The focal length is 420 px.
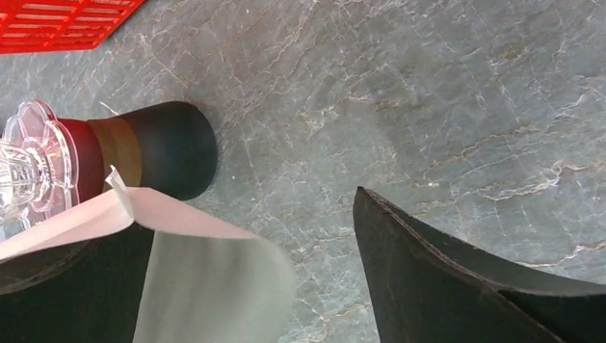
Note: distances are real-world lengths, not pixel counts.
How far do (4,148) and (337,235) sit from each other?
0.221 meters

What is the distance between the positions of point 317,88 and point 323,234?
0.106 m

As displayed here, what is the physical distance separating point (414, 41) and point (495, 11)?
4.5 cm

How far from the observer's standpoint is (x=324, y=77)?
0.289m

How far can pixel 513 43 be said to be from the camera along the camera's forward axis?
0.229 meters

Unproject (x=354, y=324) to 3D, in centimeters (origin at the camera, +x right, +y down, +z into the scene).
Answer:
(3.5, 10.8, 30.6)

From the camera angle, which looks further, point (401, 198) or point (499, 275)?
point (401, 198)

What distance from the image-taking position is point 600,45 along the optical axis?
211 mm

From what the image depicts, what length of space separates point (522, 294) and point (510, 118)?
0.197m

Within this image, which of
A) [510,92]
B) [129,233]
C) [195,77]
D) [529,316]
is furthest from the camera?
[195,77]

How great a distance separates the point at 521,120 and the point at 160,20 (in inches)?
11.99

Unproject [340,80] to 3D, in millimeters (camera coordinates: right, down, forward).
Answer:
(25, -62, 283)

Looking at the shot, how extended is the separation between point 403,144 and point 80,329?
0.721 ft

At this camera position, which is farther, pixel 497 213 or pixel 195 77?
pixel 195 77

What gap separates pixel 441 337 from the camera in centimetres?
8.6

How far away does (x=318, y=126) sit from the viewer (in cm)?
29.7

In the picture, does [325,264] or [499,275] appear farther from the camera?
[325,264]

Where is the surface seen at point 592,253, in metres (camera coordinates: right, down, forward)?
(0.145, 0.041, 0.227)

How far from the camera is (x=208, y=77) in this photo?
346mm

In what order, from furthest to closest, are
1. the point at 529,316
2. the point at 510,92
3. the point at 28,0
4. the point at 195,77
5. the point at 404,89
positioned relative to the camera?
the point at 195,77
the point at 28,0
the point at 404,89
the point at 510,92
the point at 529,316

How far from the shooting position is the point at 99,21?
36.1 centimetres

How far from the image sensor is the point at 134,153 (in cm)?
28.9

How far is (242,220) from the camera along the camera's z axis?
1.144 feet
